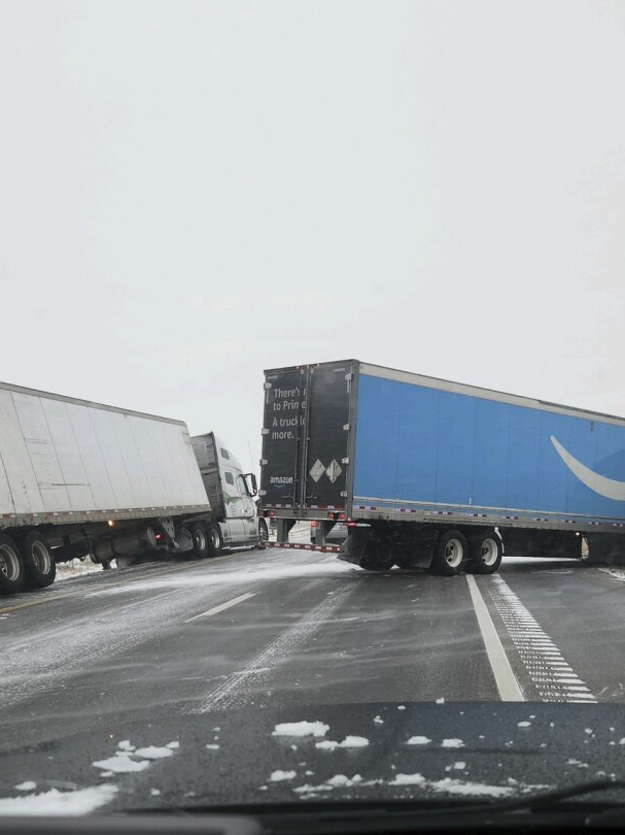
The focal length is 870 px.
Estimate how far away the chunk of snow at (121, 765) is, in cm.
294.3
